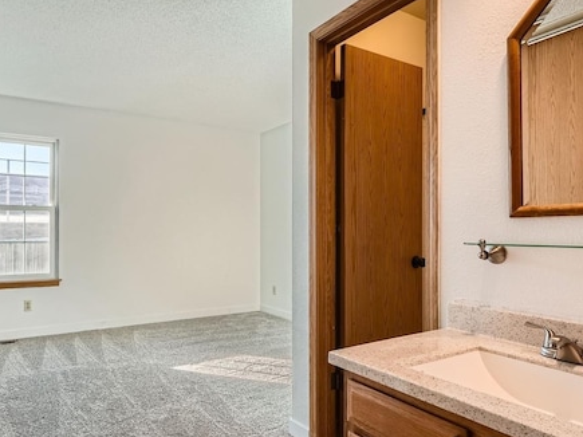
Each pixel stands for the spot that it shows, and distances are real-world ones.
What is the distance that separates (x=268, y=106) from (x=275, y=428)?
3306 millimetres

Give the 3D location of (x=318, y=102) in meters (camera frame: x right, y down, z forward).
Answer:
(0.13, -0.58, 2.20)

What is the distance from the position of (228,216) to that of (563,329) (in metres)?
4.77

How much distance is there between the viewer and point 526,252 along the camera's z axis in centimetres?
132

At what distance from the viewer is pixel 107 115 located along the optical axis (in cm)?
474

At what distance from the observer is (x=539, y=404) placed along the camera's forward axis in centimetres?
112

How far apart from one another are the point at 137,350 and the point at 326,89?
2989 mm

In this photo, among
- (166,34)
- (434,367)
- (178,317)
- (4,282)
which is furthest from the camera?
(178,317)

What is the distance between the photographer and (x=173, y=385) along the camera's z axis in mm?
3028

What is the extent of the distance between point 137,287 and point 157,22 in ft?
10.4

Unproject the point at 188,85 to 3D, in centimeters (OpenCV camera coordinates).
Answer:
(-97, -123, 395)

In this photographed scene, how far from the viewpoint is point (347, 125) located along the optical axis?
2.21 meters

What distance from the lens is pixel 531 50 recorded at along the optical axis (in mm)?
1340

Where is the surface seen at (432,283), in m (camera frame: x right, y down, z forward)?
(0.49, 0.23, 1.56)

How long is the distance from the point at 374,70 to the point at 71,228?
363 cm

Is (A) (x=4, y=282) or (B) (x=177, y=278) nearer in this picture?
(A) (x=4, y=282)

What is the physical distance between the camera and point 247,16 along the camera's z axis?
2718 millimetres

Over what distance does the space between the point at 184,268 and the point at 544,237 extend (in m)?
4.54

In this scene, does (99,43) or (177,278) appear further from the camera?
(177,278)

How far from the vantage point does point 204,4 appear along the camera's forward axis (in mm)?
2542

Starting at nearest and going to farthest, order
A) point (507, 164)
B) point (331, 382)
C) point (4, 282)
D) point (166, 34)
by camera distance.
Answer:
point (507, 164) → point (331, 382) → point (166, 34) → point (4, 282)

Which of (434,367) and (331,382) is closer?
(434,367)

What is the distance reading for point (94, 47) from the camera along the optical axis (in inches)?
120
